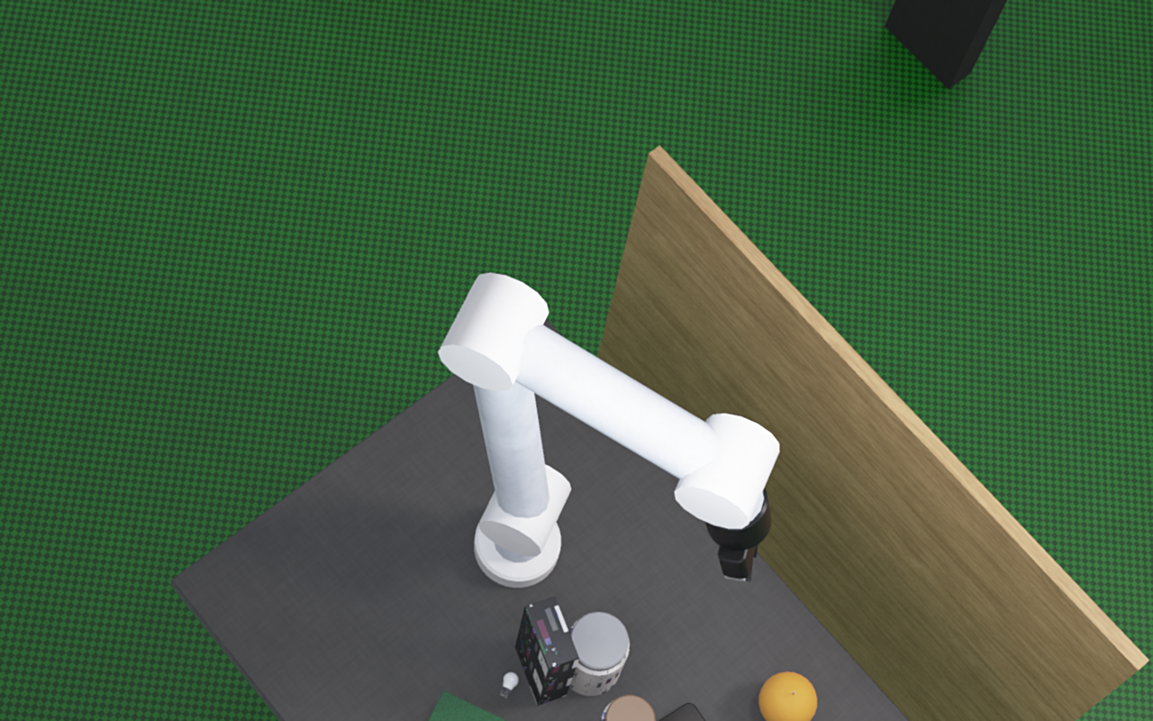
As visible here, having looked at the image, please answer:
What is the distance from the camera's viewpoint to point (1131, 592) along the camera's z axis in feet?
12.17

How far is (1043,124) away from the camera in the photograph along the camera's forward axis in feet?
13.46

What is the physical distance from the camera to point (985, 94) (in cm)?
411.8

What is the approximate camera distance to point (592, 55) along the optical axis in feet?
13.34

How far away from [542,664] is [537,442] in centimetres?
30.4

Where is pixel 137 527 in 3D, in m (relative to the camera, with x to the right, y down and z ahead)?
(-0.762, 0.290, 3.582)

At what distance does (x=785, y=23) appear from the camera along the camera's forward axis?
4.14 m

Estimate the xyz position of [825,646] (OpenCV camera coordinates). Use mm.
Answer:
(330, 379, 2733)

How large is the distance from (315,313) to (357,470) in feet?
3.45

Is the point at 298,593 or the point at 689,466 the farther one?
the point at 298,593

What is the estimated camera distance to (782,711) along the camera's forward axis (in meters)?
2.63

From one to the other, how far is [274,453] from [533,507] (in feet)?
4.02

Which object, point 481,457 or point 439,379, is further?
point 439,379

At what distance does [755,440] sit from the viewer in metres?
2.22

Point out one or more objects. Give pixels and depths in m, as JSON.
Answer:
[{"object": "jar", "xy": [598, 652], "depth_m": 2.572}, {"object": "box", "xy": [546, 651], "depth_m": 2.511}]

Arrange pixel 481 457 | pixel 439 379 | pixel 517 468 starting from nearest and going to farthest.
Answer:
pixel 517 468 < pixel 481 457 < pixel 439 379

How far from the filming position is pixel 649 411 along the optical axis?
2.20 meters

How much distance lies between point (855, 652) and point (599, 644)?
74.6 cm
